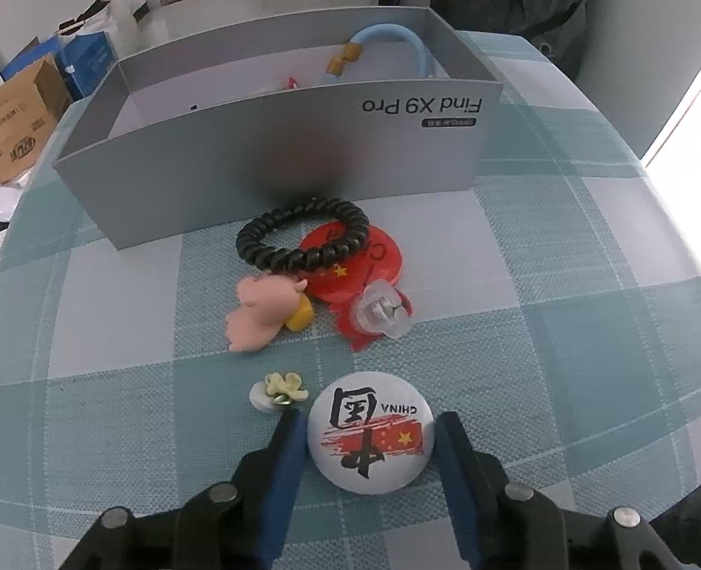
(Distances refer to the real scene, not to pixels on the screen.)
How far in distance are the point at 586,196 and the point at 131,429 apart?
0.816ft

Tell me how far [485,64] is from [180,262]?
0.518ft

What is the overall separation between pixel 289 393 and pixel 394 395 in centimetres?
3.6

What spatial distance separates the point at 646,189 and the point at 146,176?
277 mm

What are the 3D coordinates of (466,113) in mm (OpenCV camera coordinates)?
(45, -70, 133)

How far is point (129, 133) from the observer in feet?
0.37

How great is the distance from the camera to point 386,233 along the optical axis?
15.7 centimetres

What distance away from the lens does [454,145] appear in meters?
0.15

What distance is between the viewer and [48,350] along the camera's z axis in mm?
136

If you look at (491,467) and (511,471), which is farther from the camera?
(511,471)

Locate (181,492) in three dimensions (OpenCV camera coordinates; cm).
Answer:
(-6.2, 7.2, 10.9)

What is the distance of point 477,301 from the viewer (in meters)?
0.14

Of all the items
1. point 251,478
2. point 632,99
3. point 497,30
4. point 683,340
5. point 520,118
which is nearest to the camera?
point 251,478

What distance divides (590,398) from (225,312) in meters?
0.15

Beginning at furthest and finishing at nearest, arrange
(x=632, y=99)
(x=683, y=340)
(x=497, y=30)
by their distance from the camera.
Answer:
(x=497, y=30), (x=632, y=99), (x=683, y=340)

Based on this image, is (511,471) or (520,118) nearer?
(511,471)

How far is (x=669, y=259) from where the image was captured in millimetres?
155

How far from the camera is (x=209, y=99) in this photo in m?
0.20

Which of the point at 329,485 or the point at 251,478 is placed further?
the point at 329,485

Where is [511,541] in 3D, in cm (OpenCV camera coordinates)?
(3.3, 5.1, 5.8)

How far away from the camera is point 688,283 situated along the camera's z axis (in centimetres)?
14.7

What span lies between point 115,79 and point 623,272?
28.9cm

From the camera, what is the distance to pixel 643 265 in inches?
6.03
